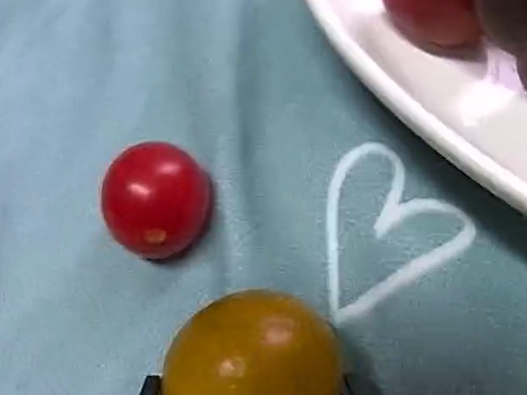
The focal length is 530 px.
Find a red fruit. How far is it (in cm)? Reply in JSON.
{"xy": [158, 199], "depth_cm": 13.1}
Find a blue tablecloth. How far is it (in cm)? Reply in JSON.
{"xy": [57, 40], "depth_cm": 19.0}
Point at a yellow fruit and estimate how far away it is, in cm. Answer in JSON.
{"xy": [252, 381], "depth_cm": 9.9}
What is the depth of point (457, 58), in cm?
15.1
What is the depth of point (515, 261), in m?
0.125
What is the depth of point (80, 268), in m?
0.149
